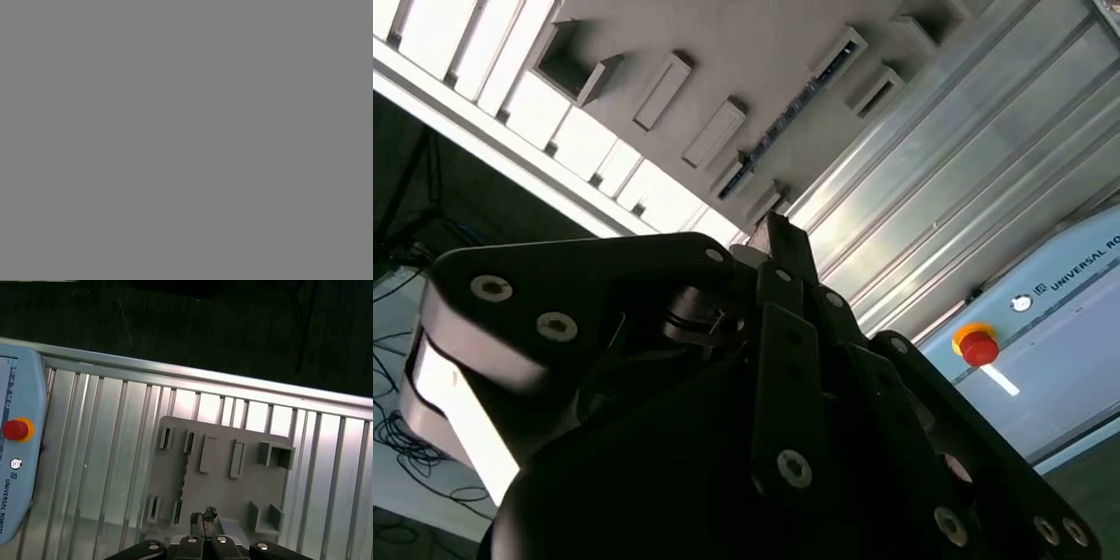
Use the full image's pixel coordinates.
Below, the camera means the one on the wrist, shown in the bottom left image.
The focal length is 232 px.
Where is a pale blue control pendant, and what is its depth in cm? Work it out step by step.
Pixel: (20, 472)
Opposite edges: (23, 347), (23, 518)
Size in the image = 518 − 347 = 171 px
Physical size ≈ 25.4 cm
Distance from the camera = focal length × physical size / size in the image = 232 × 25.4 / 171 = 34.5 cm
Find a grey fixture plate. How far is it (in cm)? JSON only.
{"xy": [222, 490], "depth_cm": 36.1}
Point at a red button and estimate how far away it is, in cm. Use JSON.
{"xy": [16, 429], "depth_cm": 31.7}
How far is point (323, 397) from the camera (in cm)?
37.3
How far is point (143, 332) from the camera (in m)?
1.20
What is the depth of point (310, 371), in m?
1.20
